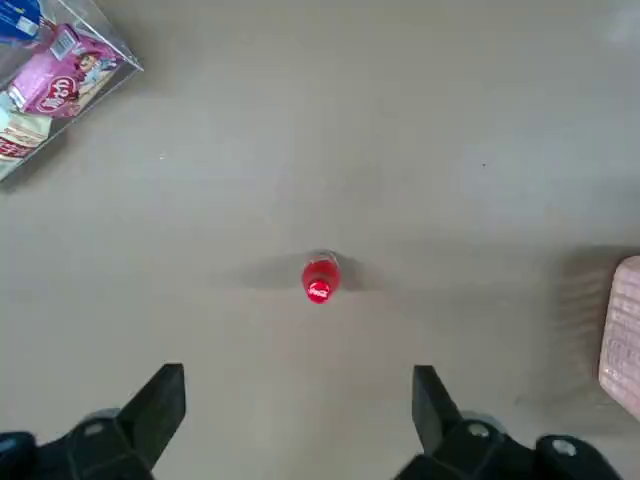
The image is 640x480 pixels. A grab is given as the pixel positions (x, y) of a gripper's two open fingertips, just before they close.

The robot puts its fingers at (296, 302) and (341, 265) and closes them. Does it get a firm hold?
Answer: Yes

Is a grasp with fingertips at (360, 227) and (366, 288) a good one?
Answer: No

